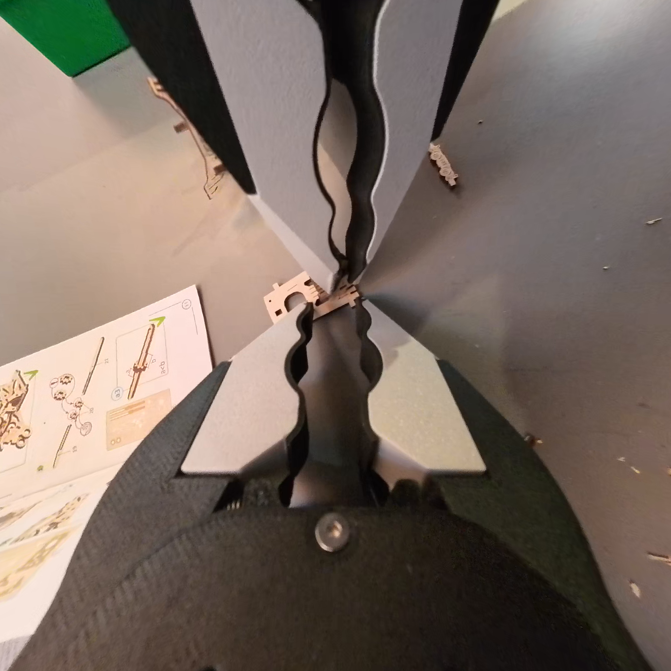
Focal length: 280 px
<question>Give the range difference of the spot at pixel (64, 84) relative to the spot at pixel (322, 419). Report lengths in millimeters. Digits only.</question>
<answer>112</answer>
